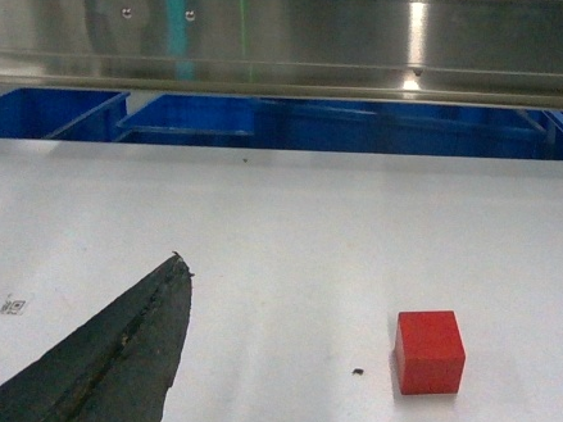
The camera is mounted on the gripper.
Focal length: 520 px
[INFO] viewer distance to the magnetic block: 11.7 inches
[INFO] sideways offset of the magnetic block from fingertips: 1.2 inches to the right
